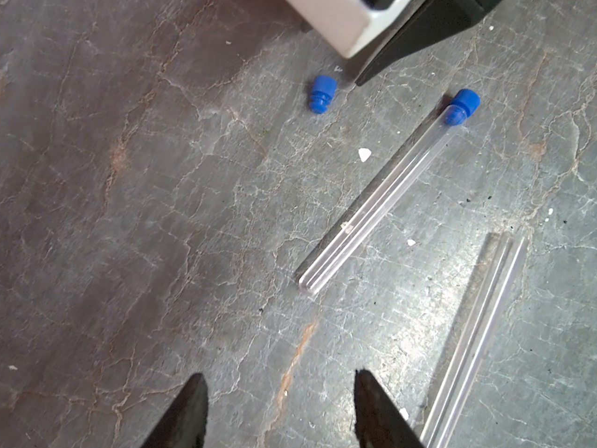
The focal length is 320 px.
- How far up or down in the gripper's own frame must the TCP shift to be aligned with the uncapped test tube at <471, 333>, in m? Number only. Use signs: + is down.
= 0.070
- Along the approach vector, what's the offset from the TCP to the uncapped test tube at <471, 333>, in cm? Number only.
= 8.5
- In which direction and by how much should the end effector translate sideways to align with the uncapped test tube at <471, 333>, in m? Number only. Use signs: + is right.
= 0.122
